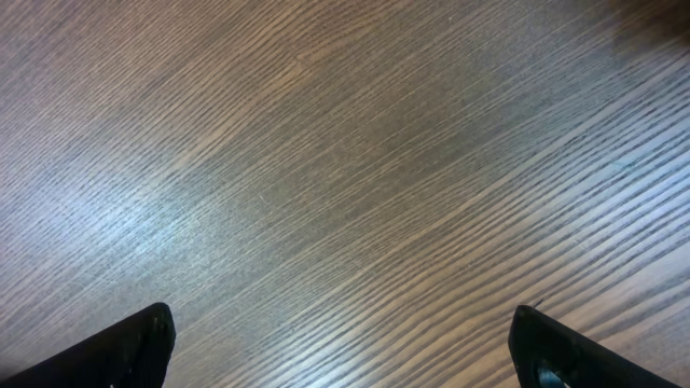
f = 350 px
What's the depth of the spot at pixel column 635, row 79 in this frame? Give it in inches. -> 8 inches
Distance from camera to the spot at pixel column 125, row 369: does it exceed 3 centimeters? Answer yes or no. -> Yes
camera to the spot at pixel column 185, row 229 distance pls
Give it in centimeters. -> 23 centimeters
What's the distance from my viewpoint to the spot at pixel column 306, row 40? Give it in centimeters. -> 21 centimeters
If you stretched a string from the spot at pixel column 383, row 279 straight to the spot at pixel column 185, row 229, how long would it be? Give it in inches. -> 5 inches
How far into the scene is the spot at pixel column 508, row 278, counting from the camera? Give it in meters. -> 0.23 meters
